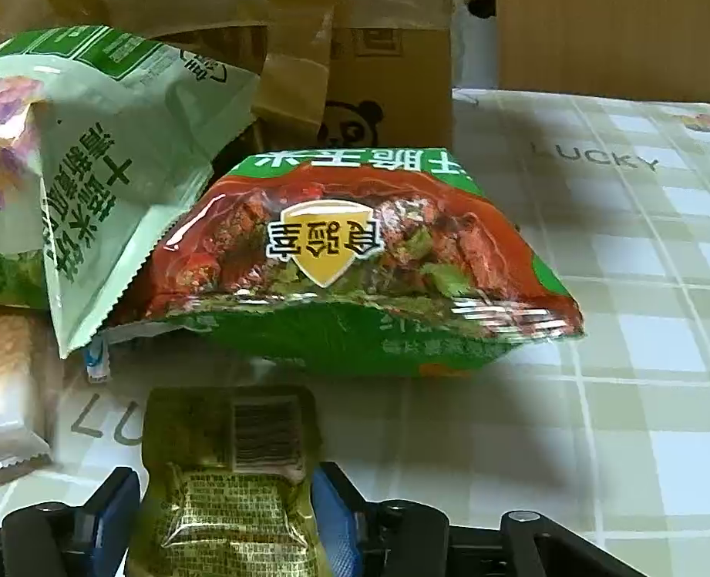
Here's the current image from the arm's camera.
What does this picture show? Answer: A gripper's two jaws are on either side of a small packet on a checked tablecloth, with larger snack bags and a cardboard box behind it.
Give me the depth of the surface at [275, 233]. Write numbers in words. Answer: sixteen centimetres
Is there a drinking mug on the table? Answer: No, there's no mug in view.
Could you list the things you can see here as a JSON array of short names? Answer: ["red and green snack bag", "pale green snack bag", "olive pouch with a barcode", "small wrapped item", "cardboard box", "checked tablecloth", "gripper jaws"]
